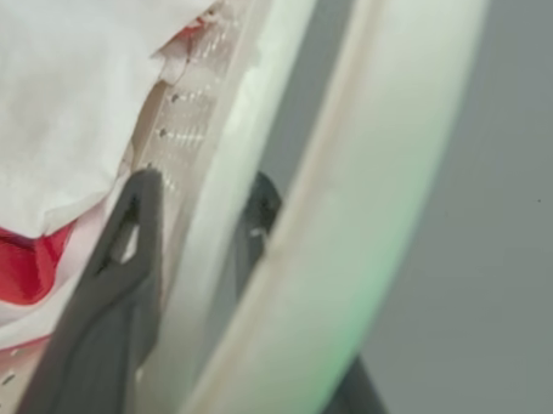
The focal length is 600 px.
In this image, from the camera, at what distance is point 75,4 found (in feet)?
0.613

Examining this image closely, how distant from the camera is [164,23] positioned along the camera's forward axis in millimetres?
191

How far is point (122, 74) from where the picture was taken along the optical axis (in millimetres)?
195

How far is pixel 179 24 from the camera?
0.192 metres

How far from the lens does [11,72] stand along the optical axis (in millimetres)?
182
